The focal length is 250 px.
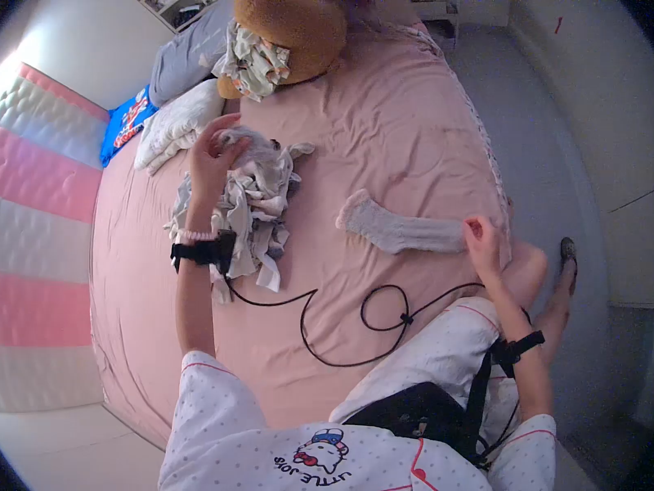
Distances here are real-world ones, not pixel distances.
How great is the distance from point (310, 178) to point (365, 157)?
0.455ft

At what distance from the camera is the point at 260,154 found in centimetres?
33.1

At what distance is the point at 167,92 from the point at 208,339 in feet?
3.131

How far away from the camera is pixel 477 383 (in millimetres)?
341

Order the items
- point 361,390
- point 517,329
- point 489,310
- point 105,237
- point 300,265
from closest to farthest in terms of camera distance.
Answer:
point 517,329
point 489,310
point 361,390
point 300,265
point 105,237

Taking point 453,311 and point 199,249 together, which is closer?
point 199,249

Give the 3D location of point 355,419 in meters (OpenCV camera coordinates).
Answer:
(0.051, 0.298, 0.355)

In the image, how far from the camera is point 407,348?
0.428 metres

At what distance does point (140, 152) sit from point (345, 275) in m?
0.908

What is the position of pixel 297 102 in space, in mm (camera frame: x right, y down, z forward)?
(-83, -406, 627)

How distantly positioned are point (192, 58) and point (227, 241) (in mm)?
813

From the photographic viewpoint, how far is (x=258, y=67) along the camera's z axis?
504mm

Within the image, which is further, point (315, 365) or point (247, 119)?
point (247, 119)

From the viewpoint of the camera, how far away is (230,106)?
71.5cm

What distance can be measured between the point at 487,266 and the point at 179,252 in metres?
0.490

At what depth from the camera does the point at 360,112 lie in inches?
22.37

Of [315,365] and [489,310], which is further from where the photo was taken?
[315,365]

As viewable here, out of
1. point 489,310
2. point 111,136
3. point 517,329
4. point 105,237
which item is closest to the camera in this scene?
point 517,329

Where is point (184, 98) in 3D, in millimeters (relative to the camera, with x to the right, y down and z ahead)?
(-525, -540, 700)

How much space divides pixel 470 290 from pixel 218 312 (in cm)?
59.2

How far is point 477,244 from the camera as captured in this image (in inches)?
14.78

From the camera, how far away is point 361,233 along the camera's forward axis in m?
0.526

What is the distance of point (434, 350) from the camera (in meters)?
0.371
